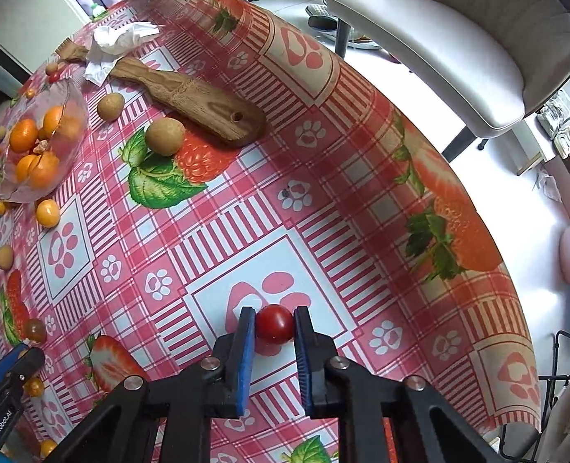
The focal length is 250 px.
Question: is the camera less than 100 millimeters away from the surface at [131, 255]
Answer: Nope

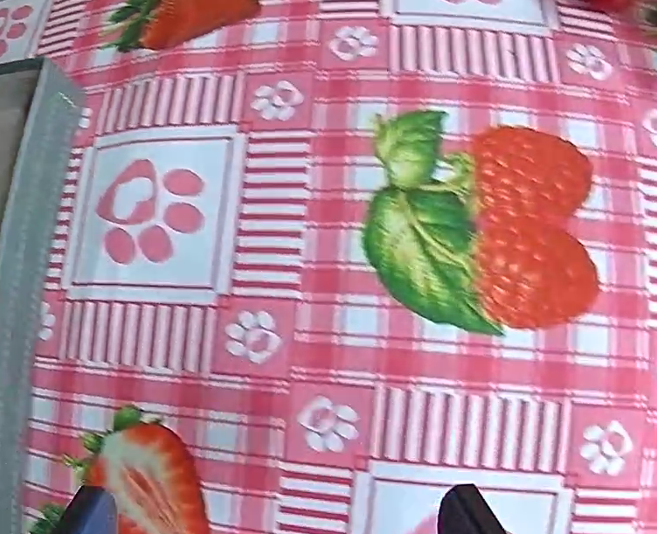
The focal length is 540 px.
Question: is the camera less than 390 millimeters away from the surface at [339, 226]
Answer: Yep

